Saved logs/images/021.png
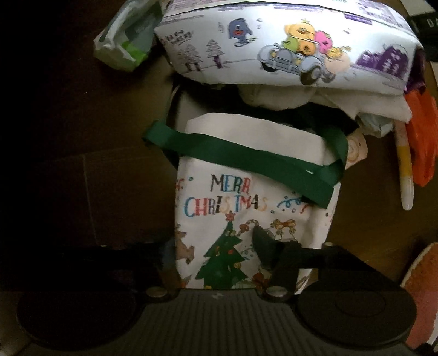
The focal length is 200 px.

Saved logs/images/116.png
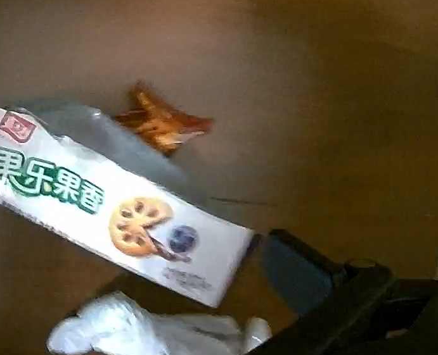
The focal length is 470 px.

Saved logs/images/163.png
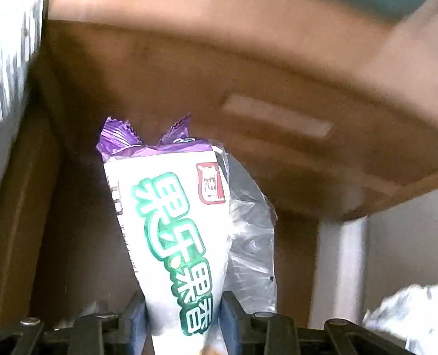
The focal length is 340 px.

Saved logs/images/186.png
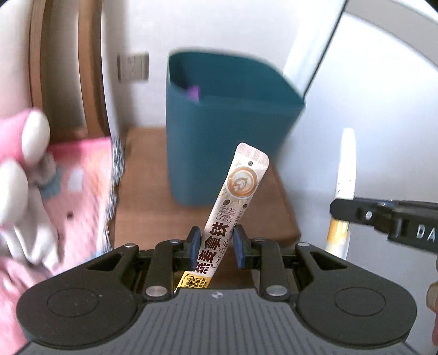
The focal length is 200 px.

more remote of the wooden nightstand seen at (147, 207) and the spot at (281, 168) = the spot at (281, 168)
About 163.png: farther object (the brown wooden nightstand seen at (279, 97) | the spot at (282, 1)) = the brown wooden nightstand seen at (279, 97)
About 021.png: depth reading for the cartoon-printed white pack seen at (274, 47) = 7.9 centimetres
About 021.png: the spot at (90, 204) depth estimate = 15.6 centimetres
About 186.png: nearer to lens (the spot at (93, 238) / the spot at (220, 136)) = the spot at (220, 136)
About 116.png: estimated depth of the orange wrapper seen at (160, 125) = 30.3 centimetres
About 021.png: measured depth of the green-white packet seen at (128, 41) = 11.2 centimetres
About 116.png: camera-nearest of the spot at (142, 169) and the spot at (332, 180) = the spot at (142, 169)
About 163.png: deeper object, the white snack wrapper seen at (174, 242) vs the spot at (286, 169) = the spot at (286, 169)
